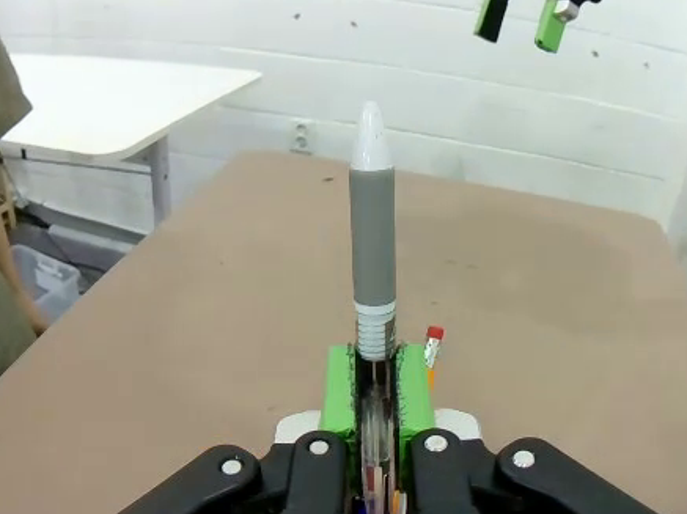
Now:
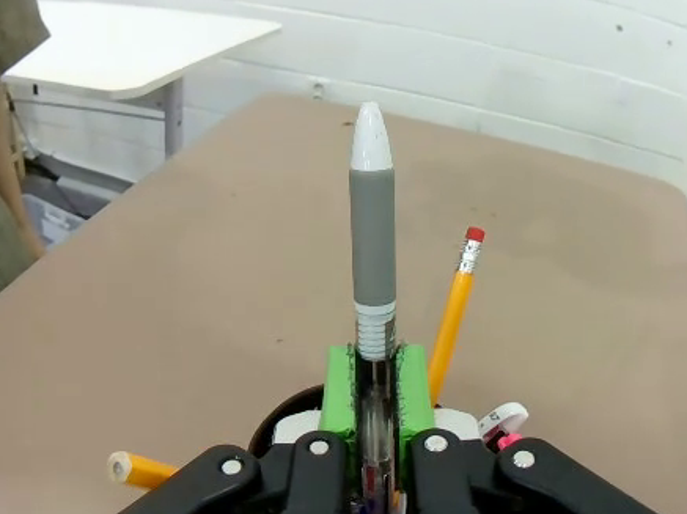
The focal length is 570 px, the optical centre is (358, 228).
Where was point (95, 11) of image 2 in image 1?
[77, 66]
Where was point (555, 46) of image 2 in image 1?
[532, 76]
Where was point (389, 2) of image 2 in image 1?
[366, 41]
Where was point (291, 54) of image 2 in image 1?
[273, 97]
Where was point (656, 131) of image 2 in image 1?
[636, 153]
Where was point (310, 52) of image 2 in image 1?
[291, 94]
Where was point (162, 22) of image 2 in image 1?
[143, 76]
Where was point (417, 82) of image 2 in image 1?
[398, 119]
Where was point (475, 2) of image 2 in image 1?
[451, 37]
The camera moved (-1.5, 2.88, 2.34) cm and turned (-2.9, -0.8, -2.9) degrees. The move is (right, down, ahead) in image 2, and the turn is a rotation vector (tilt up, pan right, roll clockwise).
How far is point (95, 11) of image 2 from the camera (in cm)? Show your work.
Match in image 1: (77, 66)
Lens distortion: too large to triangulate
Depth ~ 122.2 cm
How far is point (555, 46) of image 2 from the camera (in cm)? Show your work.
Match in image 1: (532, 76)
Lens distortion: too large to triangulate
Depth ~ 154.7 cm
